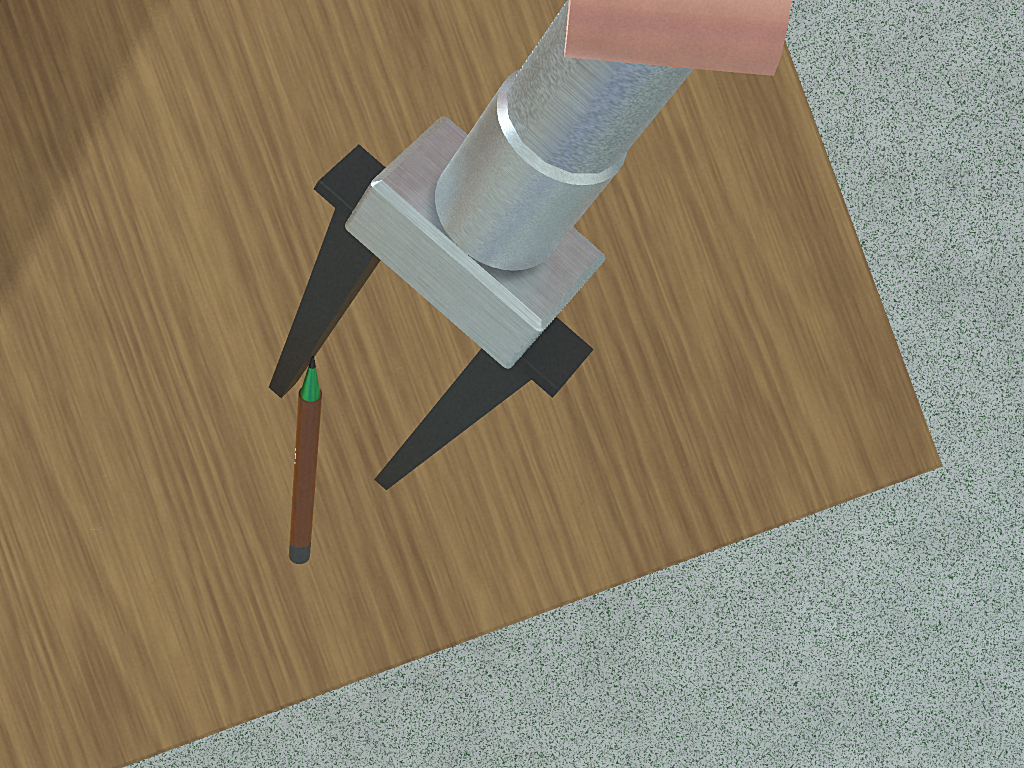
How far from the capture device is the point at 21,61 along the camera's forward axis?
86.3cm

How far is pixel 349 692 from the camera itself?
1693 millimetres

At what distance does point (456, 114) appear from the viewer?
0.86 meters

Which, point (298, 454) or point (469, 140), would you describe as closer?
point (469, 140)

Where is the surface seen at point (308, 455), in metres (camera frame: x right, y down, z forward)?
(-0.082, 0.029, 0.736)

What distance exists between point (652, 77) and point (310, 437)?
0.28 metres

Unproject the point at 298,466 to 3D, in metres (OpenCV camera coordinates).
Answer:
(-0.087, 0.034, 0.742)

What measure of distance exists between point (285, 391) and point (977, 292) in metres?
1.12

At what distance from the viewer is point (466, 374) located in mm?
638

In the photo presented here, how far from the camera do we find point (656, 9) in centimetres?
47.3

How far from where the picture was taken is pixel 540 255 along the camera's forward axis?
0.58 m

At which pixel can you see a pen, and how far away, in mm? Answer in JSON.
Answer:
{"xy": [305, 466], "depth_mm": 741}

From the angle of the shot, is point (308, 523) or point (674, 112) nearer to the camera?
point (308, 523)

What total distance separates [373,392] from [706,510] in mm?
167

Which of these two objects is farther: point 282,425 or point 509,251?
point 282,425

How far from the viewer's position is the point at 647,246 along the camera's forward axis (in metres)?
0.86

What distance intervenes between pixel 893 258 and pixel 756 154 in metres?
0.87

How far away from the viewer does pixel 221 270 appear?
86.2cm
